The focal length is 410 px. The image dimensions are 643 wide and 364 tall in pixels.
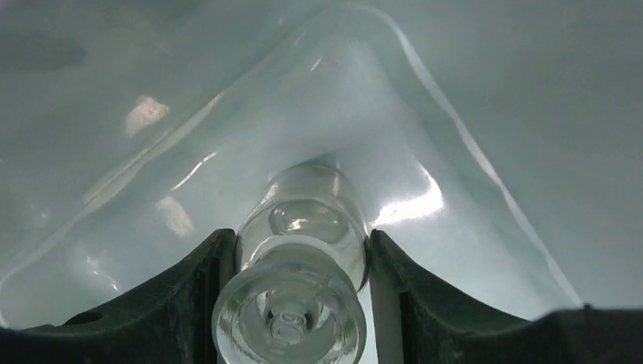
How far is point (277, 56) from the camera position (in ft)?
0.531

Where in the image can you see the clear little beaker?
(288, 335)

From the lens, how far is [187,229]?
0.184 metres

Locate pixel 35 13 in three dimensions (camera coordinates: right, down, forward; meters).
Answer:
(-0.113, -0.067, 0.160)

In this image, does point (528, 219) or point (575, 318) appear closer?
point (575, 318)

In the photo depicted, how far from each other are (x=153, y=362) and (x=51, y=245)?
15.7 centimetres

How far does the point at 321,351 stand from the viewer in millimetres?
97

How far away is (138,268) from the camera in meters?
0.189

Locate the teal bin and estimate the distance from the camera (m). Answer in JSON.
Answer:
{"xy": [529, 71], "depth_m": 0.171}

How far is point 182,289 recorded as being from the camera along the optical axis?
3.51 inches

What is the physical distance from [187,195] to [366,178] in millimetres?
79

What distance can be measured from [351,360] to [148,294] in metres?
0.049

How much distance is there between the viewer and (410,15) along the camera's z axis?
16.3 cm

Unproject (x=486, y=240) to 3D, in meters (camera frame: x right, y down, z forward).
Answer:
(0.076, 0.027, 0.187)

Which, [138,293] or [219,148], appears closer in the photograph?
[138,293]

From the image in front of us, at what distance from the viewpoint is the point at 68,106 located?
6.68 inches

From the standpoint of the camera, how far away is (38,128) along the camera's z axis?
0.565 ft

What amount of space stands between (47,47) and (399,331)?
172 millimetres

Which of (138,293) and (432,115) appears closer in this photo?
(138,293)
